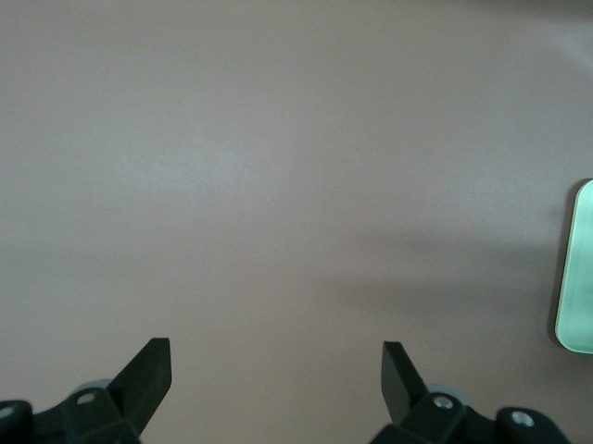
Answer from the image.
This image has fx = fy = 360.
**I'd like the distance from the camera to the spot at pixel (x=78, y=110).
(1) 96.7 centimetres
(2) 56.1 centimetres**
2

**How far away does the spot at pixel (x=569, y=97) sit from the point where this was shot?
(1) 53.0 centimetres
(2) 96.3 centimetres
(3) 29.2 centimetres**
1

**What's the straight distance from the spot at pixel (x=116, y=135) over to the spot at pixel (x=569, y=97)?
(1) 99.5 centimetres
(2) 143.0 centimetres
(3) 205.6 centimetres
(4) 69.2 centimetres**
4

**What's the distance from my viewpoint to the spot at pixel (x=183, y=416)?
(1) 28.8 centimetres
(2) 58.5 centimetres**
2

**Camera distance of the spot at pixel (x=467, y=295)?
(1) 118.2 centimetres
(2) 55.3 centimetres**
2

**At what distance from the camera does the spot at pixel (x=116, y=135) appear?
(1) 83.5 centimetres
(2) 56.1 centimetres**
2

